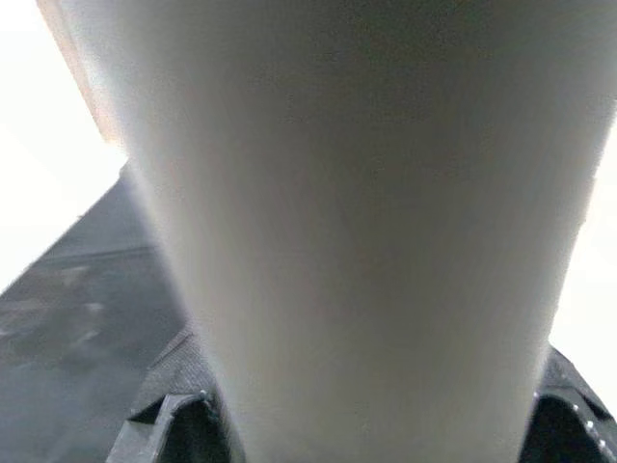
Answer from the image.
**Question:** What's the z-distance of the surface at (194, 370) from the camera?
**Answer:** Looks like 6.5 cm.

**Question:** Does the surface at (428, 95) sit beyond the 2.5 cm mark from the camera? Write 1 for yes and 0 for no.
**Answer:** 1

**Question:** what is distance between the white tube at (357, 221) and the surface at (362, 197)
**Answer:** They're about 0.3 cm apart.

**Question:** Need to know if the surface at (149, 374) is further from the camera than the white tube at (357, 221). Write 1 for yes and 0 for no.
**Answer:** 1

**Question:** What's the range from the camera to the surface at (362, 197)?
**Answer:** Somewhere near 4.3 cm.

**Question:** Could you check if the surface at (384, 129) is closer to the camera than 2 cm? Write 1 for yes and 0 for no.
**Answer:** 0

